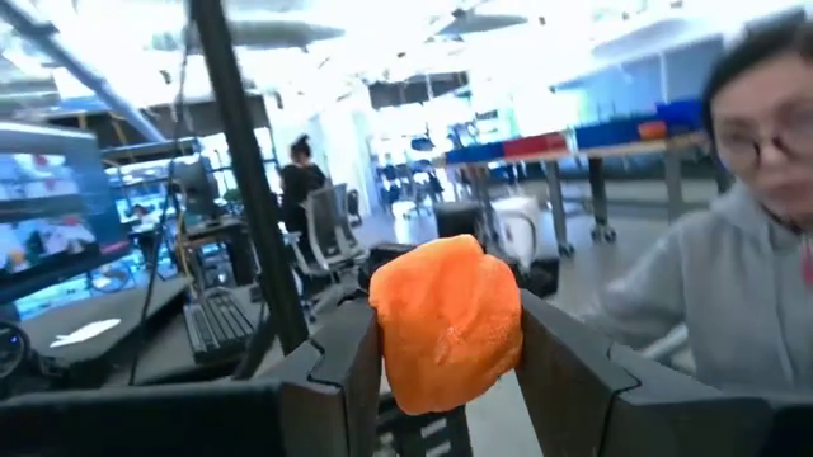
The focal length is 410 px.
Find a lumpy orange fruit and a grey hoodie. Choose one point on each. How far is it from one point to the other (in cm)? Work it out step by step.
Lumpy orange fruit: at (445, 317), depth ~ 9.2 cm
Grey hoodie: at (743, 254), depth ~ 50.0 cm
Gap in the image plane ~ 40.3 cm
Depth gap = 50.0 - 9.2 = 40.8 cm
Straight-line distance = sqrt(gap in the image plane**2 + depth gap**2) = sqrt(40.3**2 + 40.8**2) = 57.3 cm
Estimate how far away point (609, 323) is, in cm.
64.6
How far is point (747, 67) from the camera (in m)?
0.411
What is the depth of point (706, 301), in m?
0.541
